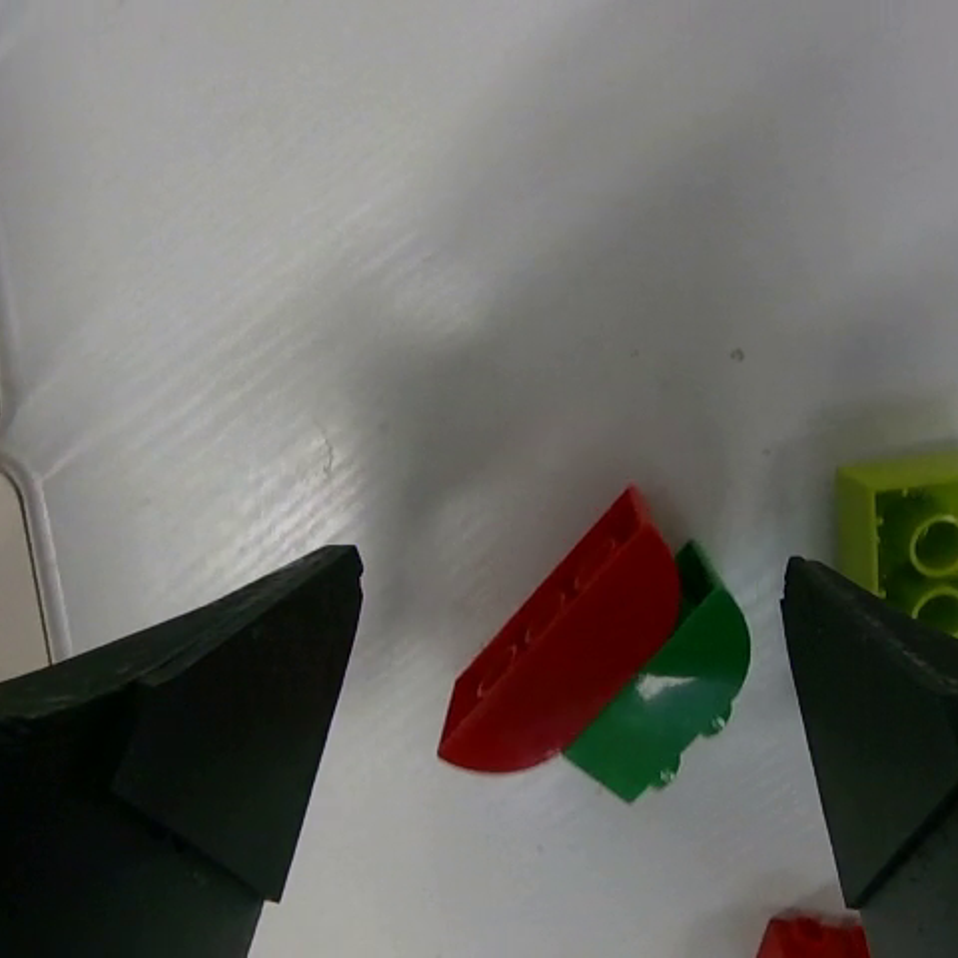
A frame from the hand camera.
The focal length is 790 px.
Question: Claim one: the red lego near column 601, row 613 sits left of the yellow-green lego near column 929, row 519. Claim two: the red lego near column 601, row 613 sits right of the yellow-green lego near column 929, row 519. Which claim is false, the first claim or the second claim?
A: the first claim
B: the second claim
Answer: B

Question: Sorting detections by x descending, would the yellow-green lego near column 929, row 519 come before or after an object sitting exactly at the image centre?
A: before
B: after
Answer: A

